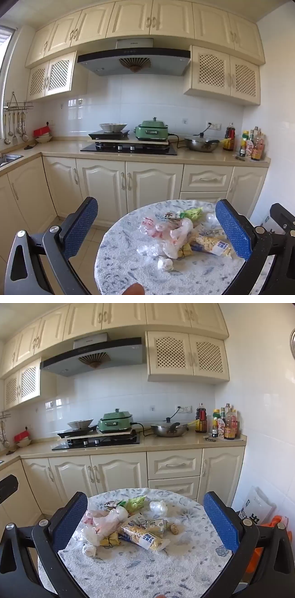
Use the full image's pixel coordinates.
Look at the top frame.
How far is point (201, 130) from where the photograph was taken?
1.453 m

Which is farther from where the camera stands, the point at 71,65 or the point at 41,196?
the point at 71,65

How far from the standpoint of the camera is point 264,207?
87.6cm

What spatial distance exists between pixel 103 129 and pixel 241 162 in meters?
1.152

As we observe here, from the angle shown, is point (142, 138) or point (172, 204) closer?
point (172, 204)

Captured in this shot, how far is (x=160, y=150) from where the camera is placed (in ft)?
3.618

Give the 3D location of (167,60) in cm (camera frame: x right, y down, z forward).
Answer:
(14.8, -69.5, 96.7)

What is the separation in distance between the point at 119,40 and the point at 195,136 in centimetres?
115.0

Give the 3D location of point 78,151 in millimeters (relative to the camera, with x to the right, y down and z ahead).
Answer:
(-544, 25, 1035)

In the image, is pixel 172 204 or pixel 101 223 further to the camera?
pixel 101 223

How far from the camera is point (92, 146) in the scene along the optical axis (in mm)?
1181

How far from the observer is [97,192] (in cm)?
103.5

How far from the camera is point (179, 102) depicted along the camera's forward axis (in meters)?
1.416

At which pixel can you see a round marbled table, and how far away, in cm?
[133, 272], 24.0 cm

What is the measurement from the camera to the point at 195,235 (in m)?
0.331

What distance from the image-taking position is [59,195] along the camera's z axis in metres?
1.072

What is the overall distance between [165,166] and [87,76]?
1.310m

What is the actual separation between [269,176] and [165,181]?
3.093 feet
